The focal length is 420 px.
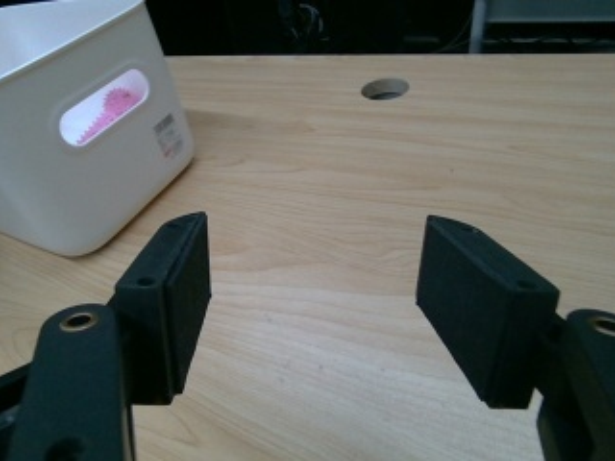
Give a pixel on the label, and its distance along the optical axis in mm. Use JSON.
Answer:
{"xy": [170, 137], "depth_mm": 355}

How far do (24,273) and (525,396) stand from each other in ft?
1.22

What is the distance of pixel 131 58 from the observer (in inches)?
11.90

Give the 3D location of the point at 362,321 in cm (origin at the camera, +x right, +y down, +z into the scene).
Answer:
(3.2, 5.3, 24.7)

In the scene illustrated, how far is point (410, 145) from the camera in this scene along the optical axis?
1.207 feet

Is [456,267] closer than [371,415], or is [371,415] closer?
[456,267]

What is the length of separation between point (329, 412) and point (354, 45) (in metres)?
1.91

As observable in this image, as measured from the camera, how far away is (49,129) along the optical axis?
260 mm

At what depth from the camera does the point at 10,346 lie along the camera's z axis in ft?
0.90

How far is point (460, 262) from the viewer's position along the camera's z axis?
9.0 centimetres

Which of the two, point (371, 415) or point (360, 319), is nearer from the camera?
point (371, 415)

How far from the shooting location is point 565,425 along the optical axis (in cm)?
7.1

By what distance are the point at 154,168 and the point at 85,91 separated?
0.09 m

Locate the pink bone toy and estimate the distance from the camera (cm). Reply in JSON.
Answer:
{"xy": [108, 108], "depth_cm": 37.9}

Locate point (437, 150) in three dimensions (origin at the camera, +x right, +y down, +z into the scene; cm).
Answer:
(10.7, -6.6, 35.5)

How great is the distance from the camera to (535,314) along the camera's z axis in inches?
2.99

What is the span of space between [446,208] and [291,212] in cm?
11.4

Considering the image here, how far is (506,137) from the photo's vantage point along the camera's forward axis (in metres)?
0.35

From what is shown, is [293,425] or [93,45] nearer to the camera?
[293,425]
